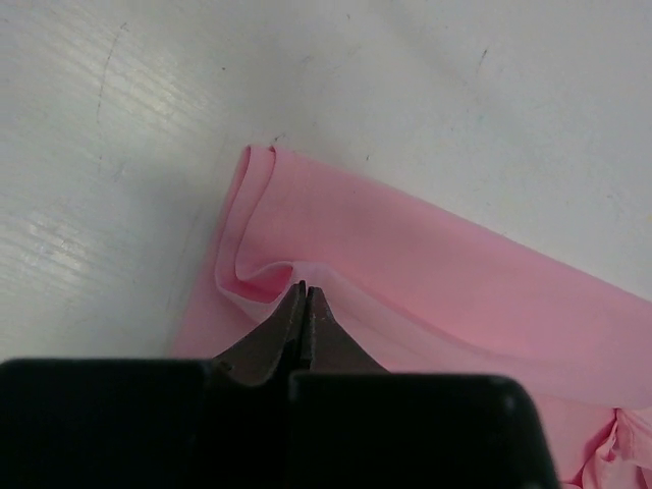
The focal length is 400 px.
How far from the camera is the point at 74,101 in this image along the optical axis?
0.507ft

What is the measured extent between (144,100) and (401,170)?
0.435 feet

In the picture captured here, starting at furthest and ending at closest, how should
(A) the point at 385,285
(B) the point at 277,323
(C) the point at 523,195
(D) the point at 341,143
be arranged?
(C) the point at 523,195 > (A) the point at 385,285 > (D) the point at 341,143 > (B) the point at 277,323

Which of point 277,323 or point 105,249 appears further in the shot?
point 105,249

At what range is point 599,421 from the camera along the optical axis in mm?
357

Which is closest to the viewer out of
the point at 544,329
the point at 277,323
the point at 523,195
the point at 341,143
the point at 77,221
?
the point at 277,323

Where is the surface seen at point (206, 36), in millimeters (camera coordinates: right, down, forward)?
(-51, -90, 169)

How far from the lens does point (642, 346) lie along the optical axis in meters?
0.36

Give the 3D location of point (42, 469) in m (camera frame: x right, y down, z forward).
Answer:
(-0.021, 0.016, 0.029)

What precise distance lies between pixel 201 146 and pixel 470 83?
15.7 centimetres

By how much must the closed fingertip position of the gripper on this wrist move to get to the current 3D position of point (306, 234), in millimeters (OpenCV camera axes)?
(-4, -24, 56)

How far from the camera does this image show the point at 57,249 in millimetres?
161

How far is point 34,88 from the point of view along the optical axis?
149 mm

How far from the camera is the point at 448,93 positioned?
22.5 centimetres

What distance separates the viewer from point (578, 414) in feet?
1.12

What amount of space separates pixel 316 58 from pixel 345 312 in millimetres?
132

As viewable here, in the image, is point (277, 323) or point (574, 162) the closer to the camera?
point (277, 323)

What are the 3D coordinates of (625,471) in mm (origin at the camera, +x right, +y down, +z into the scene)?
(288, 215, 379)

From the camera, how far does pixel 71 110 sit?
6.09 inches

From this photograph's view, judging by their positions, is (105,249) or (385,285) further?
(385,285)

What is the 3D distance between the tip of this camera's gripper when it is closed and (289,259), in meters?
0.06

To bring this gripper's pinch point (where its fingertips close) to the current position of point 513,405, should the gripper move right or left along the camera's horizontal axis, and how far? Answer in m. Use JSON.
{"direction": "right", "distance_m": 0.021}

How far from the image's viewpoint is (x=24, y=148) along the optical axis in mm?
151

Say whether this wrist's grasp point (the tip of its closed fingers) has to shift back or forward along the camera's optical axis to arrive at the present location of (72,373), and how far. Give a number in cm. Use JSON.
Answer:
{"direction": "back", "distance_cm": 11.6}

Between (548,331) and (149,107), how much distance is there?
306 mm

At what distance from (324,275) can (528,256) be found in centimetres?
15.7

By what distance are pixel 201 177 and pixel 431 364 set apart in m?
0.18
